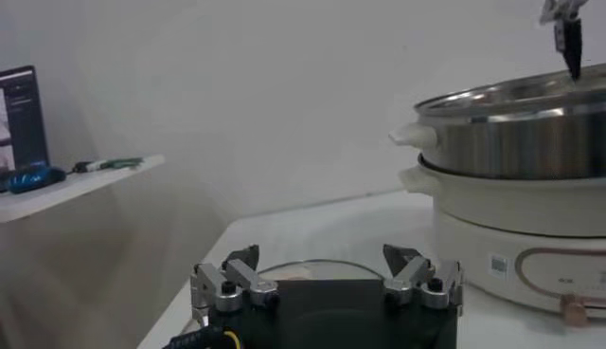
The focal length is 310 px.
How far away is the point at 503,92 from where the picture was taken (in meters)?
0.479

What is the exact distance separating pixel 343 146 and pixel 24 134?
706 millimetres

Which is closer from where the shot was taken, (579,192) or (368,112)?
(579,192)

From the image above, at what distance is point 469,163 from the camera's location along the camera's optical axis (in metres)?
0.319

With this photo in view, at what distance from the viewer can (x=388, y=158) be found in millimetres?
750

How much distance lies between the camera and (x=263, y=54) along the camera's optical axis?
70.8cm

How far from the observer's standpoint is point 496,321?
316mm

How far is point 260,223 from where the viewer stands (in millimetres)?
741

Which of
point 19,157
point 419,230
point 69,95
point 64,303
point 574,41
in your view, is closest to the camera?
point 574,41

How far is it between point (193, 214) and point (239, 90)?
341mm

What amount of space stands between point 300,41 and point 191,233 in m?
0.557

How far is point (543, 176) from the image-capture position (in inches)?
10.56

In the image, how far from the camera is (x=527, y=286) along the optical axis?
0.303m

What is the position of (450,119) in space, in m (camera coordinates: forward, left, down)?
(0.324, -0.151, -0.061)

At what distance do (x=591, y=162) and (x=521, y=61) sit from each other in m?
0.551

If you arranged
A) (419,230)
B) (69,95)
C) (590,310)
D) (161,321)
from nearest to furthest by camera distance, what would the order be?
(590,310)
(161,321)
(419,230)
(69,95)

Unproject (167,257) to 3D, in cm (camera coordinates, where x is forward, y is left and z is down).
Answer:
(84.9, 38.1, 21.9)

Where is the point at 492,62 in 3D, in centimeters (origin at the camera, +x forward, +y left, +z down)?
(68.2, -41.4, -25.5)

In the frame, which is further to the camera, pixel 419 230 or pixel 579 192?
pixel 419 230

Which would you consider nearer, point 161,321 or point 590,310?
point 590,310

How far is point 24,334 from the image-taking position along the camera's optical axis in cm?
93.6

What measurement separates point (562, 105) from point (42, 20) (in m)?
0.990

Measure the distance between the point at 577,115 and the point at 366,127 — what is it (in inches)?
19.72
